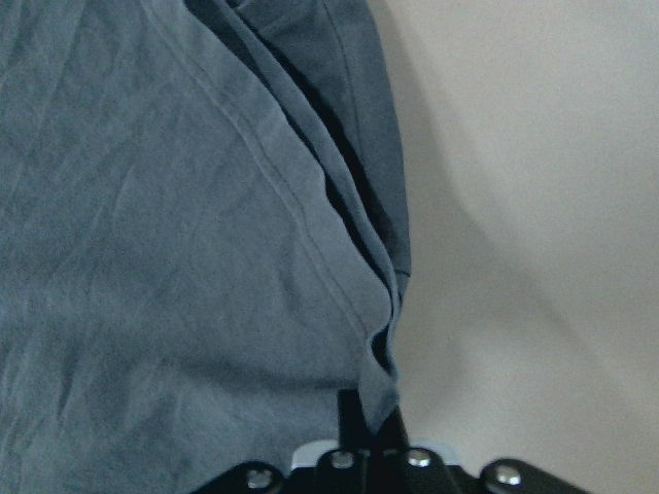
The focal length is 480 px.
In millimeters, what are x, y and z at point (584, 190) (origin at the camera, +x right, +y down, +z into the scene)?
(96, -21, 181)

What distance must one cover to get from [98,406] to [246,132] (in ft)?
0.444

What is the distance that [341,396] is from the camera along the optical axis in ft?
0.471

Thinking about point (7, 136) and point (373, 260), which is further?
point (7, 136)

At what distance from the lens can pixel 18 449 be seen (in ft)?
0.696

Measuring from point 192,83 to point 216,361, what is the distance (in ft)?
0.391

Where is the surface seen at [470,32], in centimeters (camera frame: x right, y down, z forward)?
(5.8, -8.9, 19.8)

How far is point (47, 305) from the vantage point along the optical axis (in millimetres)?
214

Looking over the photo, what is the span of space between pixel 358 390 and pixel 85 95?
0.178m

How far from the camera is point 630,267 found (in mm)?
175

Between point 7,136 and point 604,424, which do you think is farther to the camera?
point 7,136

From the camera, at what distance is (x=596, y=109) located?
182mm

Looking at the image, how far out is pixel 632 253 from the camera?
17.5cm

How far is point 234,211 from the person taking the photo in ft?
0.655

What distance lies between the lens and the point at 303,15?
0.190 meters

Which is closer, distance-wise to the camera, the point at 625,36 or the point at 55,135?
the point at 625,36

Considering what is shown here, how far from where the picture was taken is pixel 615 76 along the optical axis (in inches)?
7.18

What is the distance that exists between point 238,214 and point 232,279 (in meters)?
0.027

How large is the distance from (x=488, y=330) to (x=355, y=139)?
90 mm

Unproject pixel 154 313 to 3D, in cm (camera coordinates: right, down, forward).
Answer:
(-7.6, 2.9, 20.5)

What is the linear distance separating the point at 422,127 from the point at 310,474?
0.469 feet
